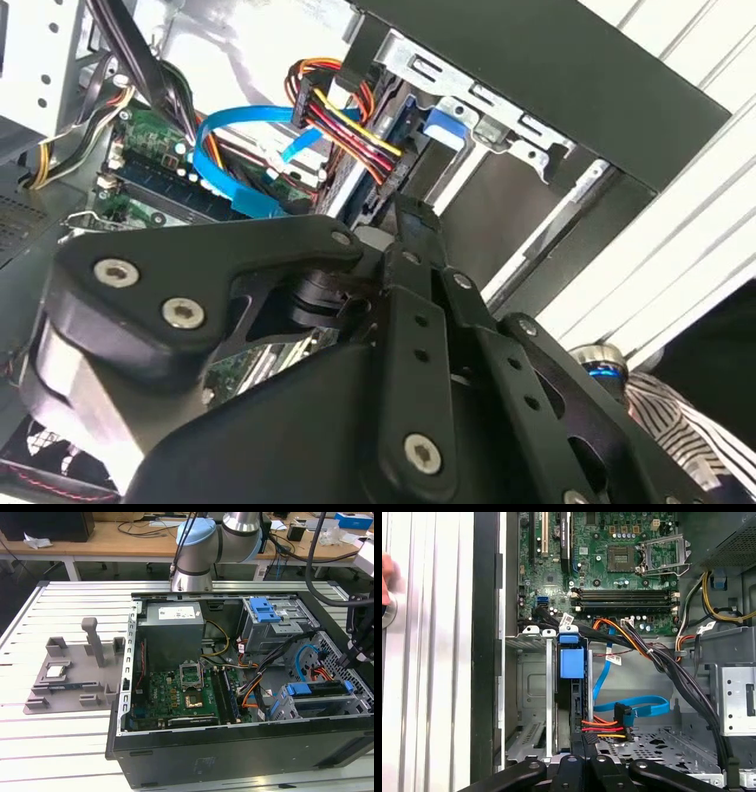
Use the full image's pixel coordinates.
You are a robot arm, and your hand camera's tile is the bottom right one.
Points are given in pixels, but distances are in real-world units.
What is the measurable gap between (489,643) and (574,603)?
17.8 cm

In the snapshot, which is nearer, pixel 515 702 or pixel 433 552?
pixel 515 702

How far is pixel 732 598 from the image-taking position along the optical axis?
0.36 metres

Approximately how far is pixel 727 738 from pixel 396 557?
52.3 centimetres

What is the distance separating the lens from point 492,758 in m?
0.19

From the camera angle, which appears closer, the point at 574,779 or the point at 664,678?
the point at 574,779

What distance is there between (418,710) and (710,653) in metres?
0.43

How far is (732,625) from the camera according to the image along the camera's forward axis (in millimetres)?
300

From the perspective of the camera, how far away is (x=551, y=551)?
0.36m

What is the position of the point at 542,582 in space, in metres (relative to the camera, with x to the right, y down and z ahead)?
(-0.038, -0.111, 0.354)

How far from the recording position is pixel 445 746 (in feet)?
1.19

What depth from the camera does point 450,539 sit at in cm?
37.9

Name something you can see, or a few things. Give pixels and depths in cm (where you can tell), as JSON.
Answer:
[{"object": "disk", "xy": [572, 665], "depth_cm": 20.8}, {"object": "motherboard", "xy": [616, 570], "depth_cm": 35.3}, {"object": "blue data cable", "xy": [659, 709]}]

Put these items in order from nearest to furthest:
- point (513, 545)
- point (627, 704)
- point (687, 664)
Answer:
1. point (627, 704)
2. point (687, 664)
3. point (513, 545)

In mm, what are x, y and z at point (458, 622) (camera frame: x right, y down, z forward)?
(-175, -51, 371)

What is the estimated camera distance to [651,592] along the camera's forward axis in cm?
34.7

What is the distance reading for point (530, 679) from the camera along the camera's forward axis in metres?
0.36

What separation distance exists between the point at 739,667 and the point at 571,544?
0.23 m
